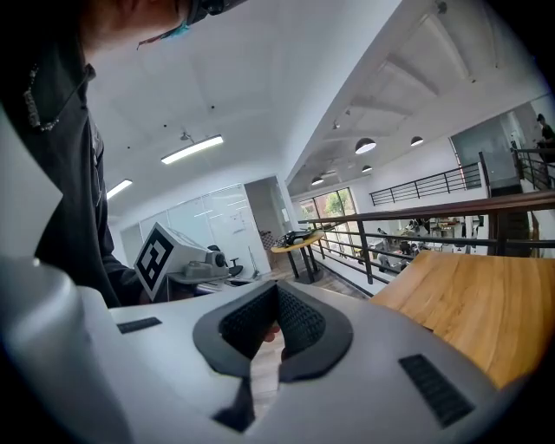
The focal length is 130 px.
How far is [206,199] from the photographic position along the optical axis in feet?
10.10

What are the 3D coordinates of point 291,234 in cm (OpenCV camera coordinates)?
(24.1, 29.5, 226.5)

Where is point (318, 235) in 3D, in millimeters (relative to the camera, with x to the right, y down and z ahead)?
(672, 294, 2100)

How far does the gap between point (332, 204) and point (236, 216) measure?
5.41 meters

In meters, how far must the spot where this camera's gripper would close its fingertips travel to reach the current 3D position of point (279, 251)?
1.96

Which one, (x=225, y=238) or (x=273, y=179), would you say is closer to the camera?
(x=225, y=238)

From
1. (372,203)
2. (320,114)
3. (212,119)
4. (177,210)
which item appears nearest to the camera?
(320,114)

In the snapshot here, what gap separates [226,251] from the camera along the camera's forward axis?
3.00m

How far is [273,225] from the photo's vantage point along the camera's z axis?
5.25 meters

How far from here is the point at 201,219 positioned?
118.76 inches

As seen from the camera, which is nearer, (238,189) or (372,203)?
(238,189)

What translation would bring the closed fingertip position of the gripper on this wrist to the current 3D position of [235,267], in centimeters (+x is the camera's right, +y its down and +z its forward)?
(-95.5, 107.5, 267.5)

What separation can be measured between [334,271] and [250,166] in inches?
120.40

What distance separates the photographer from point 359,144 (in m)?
2.39

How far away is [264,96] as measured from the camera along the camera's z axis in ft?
6.98

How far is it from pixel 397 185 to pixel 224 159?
717.3cm

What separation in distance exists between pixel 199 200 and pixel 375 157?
748.5cm

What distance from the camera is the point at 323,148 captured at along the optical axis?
15.532ft

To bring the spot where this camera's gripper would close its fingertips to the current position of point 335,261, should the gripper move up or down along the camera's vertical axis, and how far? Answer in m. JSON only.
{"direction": "down", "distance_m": 0.771}

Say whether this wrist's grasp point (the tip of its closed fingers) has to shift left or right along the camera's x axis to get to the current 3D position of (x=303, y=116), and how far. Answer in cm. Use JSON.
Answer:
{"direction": "right", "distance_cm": 36.5}

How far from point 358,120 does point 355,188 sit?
12.850 ft

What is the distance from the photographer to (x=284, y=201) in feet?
10.86

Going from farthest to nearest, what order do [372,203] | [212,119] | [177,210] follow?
[372,203], [177,210], [212,119]

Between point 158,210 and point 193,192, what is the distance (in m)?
1.17

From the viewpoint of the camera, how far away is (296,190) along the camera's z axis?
19.427ft

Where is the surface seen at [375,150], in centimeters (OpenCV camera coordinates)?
(463.4, -318.6, 496.1)

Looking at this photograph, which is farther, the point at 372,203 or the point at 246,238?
the point at 372,203
